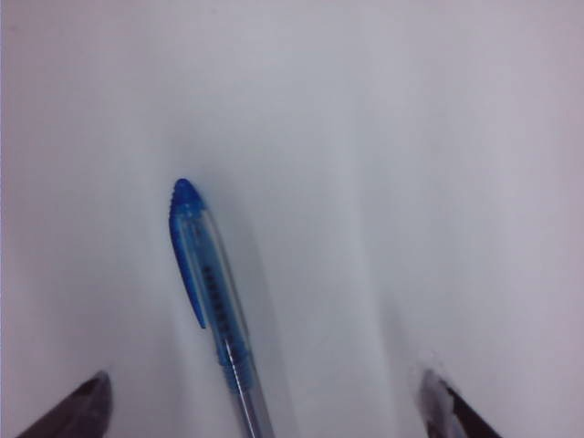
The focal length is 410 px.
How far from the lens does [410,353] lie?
0.547 ft

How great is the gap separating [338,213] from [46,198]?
107 millimetres

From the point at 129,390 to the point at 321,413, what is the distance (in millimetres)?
76

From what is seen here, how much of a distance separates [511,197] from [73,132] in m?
0.16

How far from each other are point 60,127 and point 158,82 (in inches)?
1.50

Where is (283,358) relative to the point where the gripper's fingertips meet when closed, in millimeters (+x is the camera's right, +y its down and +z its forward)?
(3, 18, 68)

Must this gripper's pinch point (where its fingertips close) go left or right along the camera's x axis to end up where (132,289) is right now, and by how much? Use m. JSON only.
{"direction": "left", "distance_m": 0.053}

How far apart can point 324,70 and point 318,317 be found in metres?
0.09

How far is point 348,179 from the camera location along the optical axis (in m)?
0.16

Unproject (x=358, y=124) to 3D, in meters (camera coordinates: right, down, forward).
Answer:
(0.023, -0.035, 0.154)

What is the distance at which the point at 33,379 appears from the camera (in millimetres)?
160

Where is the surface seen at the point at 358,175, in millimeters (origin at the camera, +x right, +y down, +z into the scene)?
(23, -16, 156)

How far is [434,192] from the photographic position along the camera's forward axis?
0.16 meters

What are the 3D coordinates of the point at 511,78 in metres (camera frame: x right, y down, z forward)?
(0.080, -0.052, 0.155)

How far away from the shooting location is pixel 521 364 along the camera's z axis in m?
0.17

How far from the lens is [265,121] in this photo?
152 millimetres

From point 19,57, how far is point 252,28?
82 millimetres

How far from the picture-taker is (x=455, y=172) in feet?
0.52

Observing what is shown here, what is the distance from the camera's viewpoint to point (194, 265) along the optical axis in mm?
141

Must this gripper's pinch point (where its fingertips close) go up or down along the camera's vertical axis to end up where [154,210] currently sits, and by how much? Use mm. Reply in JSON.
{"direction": "up", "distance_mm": 40}

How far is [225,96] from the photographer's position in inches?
5.90

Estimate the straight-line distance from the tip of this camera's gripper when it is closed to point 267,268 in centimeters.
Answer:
6.6
